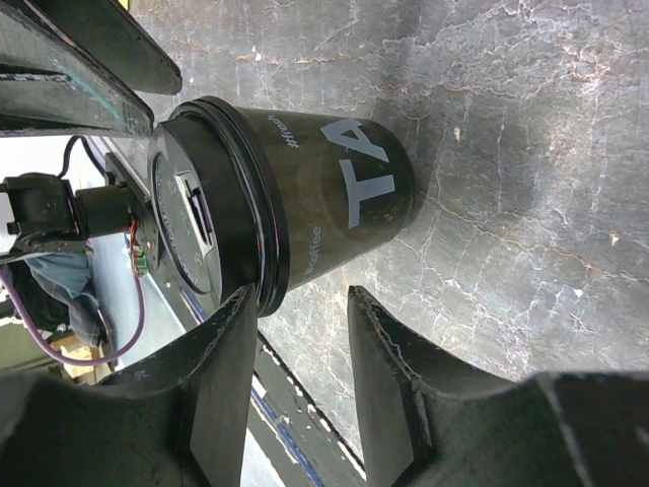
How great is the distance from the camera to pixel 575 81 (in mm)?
153

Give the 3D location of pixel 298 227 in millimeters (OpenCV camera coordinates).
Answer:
(-9, -6, 156)

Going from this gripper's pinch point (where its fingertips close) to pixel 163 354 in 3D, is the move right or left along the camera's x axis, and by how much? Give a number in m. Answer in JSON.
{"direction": "left", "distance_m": 0.025}

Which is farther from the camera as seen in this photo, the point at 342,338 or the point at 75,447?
the point at 342,338

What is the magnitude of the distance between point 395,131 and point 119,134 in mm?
127

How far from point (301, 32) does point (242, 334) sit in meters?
0.204

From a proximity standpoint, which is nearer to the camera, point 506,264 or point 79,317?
point 506,264

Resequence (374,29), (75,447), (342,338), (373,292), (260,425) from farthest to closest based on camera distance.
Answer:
(260,425), (342,338), (373,292), (374,29), (75,447)

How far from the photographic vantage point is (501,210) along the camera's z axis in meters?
0.184

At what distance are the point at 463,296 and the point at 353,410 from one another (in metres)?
0.130

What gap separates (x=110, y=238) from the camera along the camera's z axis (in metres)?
0.709

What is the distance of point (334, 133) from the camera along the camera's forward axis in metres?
0.178

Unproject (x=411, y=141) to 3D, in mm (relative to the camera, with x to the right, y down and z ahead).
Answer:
(41, -49, 212)

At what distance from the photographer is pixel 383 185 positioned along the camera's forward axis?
0.189 m

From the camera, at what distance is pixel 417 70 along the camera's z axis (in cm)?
20.1

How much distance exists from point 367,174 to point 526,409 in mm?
152

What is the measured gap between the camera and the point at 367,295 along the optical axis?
0.131 meters

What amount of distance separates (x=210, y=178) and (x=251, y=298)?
43 millimetres

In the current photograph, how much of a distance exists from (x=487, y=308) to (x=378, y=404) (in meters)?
0.130

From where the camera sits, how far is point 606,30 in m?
0.144

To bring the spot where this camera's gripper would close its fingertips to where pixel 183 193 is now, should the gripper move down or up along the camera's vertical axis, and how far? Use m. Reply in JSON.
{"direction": "up", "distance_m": 0.036}

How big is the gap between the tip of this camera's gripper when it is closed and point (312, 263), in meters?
0.020

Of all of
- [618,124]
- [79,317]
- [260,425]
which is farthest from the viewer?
[79,317]

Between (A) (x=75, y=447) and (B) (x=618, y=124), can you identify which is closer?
(A) (x=75, y=447)

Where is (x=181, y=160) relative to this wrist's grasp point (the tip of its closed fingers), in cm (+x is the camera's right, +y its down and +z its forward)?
(-4.2, -4.6, 0.3)

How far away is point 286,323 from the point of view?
13.28 inches

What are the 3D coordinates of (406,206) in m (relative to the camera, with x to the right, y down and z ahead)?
(0.038, -0.017, 0.208)
